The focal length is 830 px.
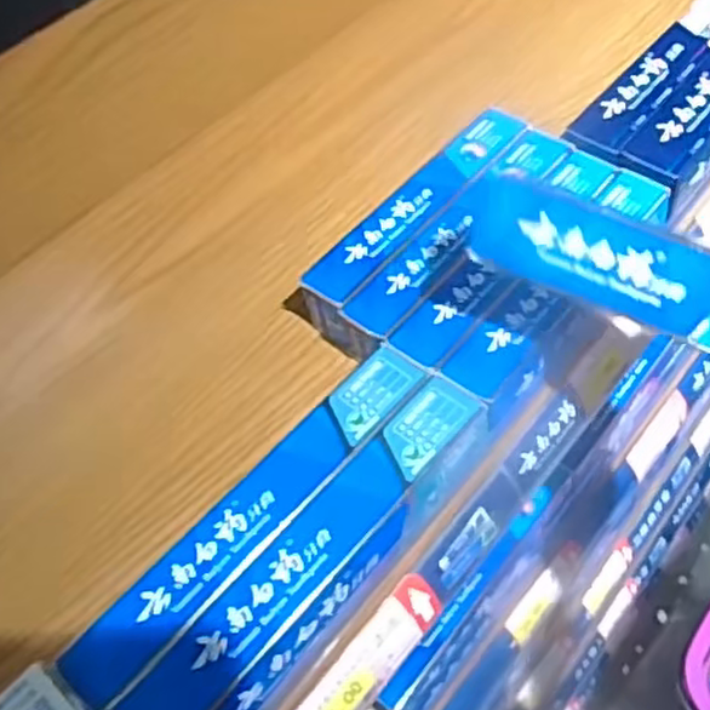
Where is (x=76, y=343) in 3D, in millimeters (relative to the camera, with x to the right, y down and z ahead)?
(-173, -9, 563)

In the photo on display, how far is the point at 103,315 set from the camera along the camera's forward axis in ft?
1.887

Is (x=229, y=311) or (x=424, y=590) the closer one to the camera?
(x=424, y=590)

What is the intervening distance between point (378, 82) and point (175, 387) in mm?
290

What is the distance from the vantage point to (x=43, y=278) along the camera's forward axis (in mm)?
603

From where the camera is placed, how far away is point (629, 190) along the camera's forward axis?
1.637 ft

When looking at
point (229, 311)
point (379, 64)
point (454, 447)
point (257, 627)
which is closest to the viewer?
point (257, 627)

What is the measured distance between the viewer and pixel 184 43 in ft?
2.029

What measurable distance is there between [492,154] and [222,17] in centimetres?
24.1

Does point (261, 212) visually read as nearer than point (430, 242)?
No

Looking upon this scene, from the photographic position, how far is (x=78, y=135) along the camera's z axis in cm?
60.0

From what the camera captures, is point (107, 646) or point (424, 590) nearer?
point (107, 646)

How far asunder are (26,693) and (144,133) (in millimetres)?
395

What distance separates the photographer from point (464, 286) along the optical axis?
18.67 inches

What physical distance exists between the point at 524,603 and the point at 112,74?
1.682 ft

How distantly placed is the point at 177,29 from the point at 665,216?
36.9cm

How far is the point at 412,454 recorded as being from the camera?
41.9 cm

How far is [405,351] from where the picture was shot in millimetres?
456

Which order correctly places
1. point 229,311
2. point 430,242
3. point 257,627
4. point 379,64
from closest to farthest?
point 257,627 < point 430,242 < point 229,311 < point 379,64

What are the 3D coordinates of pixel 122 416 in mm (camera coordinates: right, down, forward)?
(-136, 35, 531)

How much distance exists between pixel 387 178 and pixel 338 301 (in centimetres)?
15.2

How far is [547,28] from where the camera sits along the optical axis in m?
0.666

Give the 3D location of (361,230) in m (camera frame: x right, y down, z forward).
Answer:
(0.006, -0.077, 0.512)
